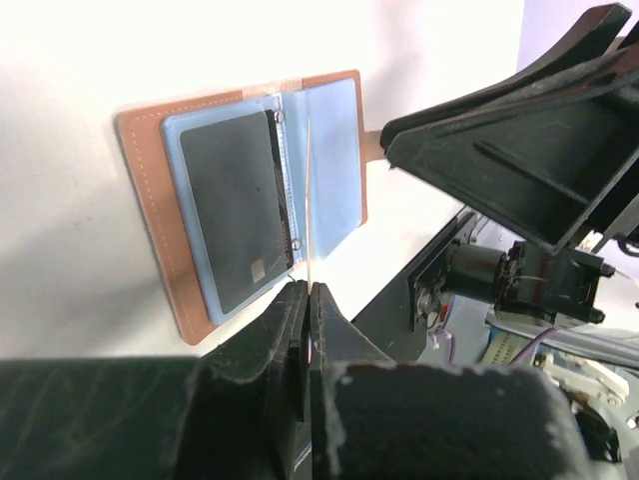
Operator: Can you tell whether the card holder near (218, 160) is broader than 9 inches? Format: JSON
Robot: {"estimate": false}
